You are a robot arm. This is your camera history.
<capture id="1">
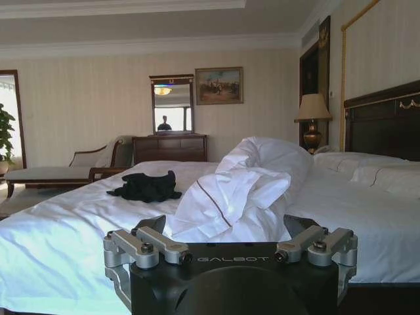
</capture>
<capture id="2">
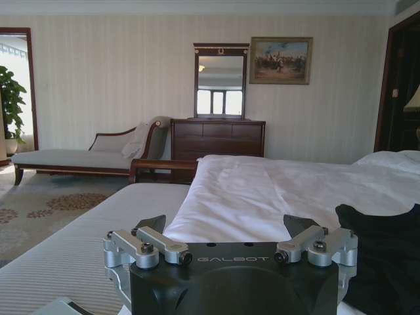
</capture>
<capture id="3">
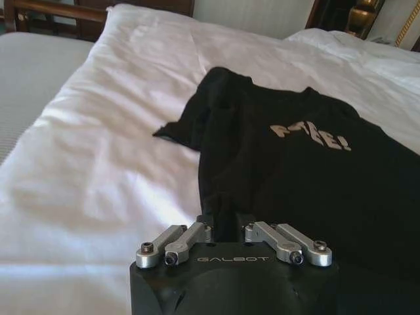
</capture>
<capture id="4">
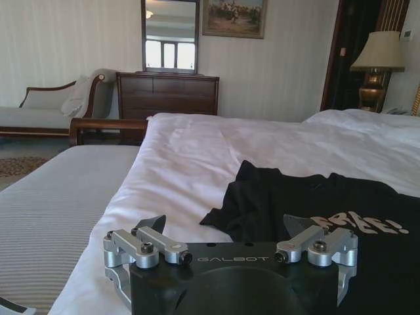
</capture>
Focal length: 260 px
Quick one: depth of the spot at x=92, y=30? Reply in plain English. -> From where the picture was taken, the spot at x=92, y=30 is about 3.10 meters away.
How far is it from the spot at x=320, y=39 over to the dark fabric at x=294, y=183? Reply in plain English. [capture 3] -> The segment joining the spot at x=320, y=39 and the dark fabric at x=294, y=183 has a length of 1.44 meters.
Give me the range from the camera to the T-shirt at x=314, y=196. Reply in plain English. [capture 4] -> The T-shirt at x=314, y=196 lies at roughly 0.54 meters from the camera.
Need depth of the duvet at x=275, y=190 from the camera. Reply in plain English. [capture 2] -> The distance between the lens and the duvet at x=275, y=190 is 0.88 meters.
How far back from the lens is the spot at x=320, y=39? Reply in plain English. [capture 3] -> Along the camera's viewing axis, the spot at x=320, y=39 is 1.46 meters out.
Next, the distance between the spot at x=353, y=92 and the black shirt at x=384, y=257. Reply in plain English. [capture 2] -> The distance from the spot at x=353, y=92 to the black shirt at x=384, y=257 is 3.64 meters.
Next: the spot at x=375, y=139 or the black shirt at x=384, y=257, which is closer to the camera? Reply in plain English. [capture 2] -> Between the spot at x=375, y=139 and the black shirt at x=384, y=257, the one more in the foreground is the black shirt at x=384, y=257.
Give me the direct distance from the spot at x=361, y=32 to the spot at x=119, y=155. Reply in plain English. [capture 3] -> The vector from the spot at x=361, y=32 to the spot at x=119, y=155 has a length of 2.65 meters.
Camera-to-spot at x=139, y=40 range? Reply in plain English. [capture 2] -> The spot at x=139, y=40 appears at a camera distance of 3.51 meters.
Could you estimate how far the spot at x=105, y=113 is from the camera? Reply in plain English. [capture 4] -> Relative to the camera, the spot at x=105, y=113 sits at a depth of 3.08 meters.
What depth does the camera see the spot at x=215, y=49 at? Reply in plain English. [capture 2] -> From where the picture was taken, the spot at x=215, y=49 is about 3.40 meters away.
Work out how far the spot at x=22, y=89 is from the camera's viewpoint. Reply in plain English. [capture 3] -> Looking through the camera, the spot at x=22, y=89 is about 0.77 meters away.
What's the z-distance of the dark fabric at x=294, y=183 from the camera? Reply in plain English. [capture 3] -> The dark fabric at x=294, y=183 appears at a camera distance of 0.33 meters.
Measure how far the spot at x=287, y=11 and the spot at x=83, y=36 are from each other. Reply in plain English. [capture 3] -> Measured in 3D, the distance from the spot at x=287, y=11 to the spot at x=83, y=36 is 2.43 meters.
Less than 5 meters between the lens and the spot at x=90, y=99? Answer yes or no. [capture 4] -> Yes
